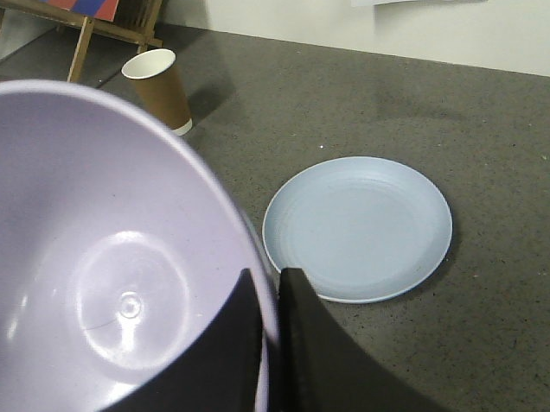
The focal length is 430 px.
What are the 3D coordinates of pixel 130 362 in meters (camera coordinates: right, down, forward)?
(-0.052, 0.056, 0.156)

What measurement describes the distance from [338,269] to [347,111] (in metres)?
0.312

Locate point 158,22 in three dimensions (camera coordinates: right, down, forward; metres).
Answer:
(-0.301, -0.477, 1.102)

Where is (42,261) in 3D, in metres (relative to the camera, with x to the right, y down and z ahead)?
(-0.086, 0.020, 0.160)

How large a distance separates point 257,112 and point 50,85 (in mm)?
645

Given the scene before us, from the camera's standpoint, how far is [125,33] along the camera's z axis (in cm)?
92.5

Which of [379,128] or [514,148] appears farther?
[379,128]

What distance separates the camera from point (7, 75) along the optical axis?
1066 millimetres

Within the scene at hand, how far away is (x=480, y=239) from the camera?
1.595 ft

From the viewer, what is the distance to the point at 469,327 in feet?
1.391

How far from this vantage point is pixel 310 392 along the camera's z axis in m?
0.064

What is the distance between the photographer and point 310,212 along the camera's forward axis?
1.811 ft

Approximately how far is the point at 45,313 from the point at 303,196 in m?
0.429

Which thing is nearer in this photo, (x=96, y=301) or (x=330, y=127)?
(x=96, y=301)

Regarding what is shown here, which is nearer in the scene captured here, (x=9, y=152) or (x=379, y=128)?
(x=9, y=152)

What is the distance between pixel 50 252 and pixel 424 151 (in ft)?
1.755

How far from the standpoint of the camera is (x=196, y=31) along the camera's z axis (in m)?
1.026

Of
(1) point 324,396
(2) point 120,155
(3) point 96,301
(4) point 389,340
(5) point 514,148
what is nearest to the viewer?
(1) point 324,396

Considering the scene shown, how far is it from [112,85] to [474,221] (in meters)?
0.769

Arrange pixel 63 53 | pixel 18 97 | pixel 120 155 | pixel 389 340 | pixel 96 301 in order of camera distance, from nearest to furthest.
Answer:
pixel 18 97 < pixel 120 155 < pixel 96 301 < pixel 389 340 < pixel 63 53

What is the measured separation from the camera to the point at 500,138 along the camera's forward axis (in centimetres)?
58.6

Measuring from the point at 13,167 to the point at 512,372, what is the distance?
0.422 metres

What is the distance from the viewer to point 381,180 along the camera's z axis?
557mm
